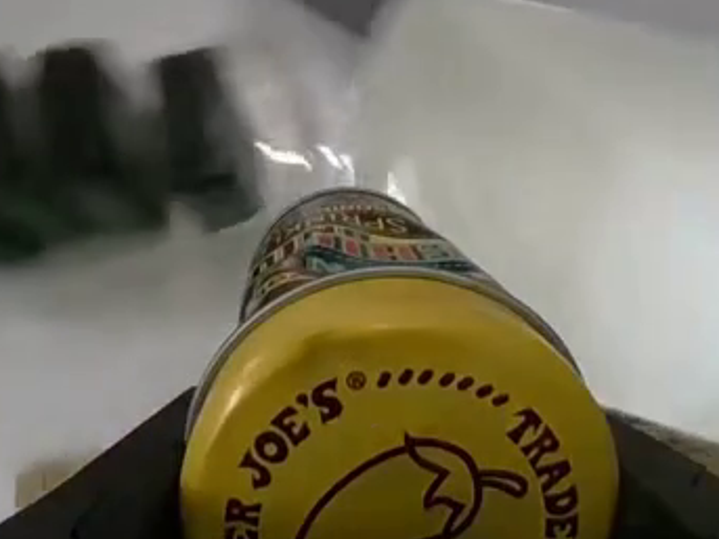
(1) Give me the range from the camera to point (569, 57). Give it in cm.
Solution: 28.3 cm
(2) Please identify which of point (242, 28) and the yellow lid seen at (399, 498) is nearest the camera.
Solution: The yellow lid seen at (399, 498)
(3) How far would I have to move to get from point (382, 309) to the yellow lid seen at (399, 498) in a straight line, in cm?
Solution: 2.0 cm
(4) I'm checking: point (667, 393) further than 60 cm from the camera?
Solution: No
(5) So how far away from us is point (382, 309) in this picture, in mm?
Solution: 68 mm
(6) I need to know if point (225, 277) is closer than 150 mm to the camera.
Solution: No
